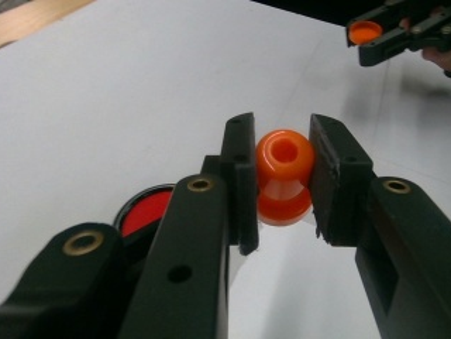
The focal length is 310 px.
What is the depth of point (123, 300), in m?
0.062
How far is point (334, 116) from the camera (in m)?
0.309
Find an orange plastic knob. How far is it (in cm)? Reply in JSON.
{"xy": [283, 149], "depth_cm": 10.5}
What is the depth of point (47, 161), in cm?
23.2
